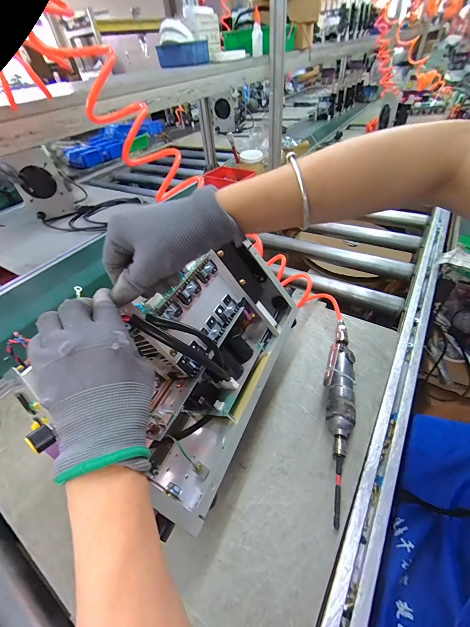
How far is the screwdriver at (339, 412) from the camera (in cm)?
41.7
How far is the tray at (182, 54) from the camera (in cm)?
84.7
